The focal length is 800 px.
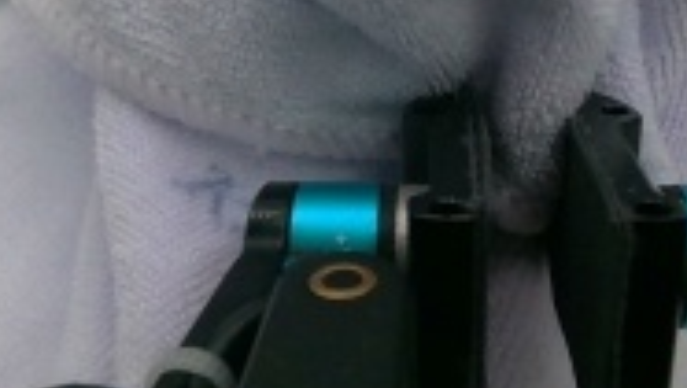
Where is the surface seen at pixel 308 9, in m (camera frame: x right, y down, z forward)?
(-0.004, -0.022, 0.096)

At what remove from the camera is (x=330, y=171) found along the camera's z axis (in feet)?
0.38

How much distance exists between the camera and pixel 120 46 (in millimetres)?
105

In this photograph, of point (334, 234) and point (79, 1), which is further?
point (79, 1)

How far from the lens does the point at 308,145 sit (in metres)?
0.11

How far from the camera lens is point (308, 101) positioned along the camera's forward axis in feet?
0.35

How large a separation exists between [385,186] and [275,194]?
0.01 metres

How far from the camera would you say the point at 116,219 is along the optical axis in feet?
0.36

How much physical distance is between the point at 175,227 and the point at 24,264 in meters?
0.04

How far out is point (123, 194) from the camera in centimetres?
11.0

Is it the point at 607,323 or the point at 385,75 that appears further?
the point at 385,75

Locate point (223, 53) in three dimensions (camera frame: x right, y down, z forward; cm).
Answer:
(-1.5, -1.7, 10.0)

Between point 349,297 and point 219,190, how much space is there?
0.148ft

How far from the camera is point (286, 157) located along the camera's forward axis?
11.4 cm

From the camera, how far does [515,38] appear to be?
0.09 meters

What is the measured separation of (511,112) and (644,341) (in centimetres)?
3.2

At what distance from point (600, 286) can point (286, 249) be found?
32mm

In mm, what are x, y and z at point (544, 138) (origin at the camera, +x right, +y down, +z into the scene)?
(24, -7, 95)

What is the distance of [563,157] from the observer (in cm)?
9.4

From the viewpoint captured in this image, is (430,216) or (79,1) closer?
(430,216)
